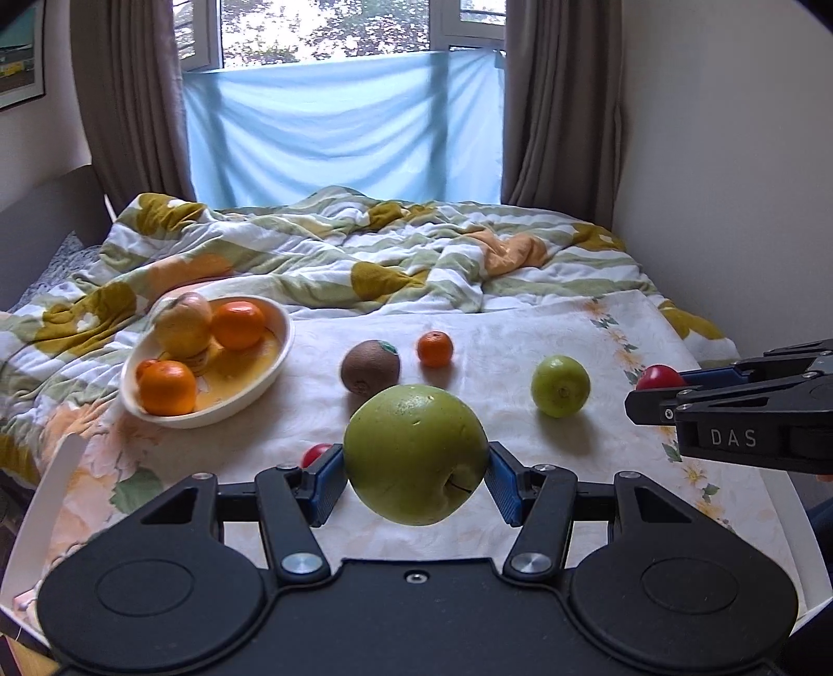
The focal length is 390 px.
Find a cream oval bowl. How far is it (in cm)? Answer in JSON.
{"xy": [261, 388], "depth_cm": 31.4}
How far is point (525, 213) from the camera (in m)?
1.200
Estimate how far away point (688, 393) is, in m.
0.145
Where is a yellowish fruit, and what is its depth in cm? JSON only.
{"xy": [184, 325], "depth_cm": 33.8}
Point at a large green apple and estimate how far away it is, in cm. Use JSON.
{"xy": [415, 455], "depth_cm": 11.7}
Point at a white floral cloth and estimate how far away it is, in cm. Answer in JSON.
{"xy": [521, 333], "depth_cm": 40.9}
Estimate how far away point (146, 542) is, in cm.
5.7
